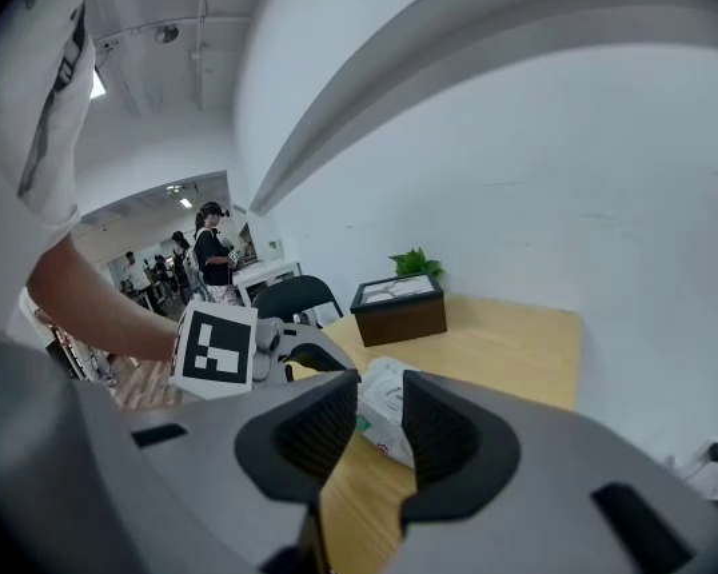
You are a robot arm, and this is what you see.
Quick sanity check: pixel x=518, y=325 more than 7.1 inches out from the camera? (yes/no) yes
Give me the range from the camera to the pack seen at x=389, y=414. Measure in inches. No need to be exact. 10 inches
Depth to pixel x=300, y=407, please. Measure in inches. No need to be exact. 3 inches
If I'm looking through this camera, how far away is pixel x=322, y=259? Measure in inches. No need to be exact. 55 inches
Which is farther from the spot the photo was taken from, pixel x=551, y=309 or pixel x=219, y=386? pixel x=551, y=309
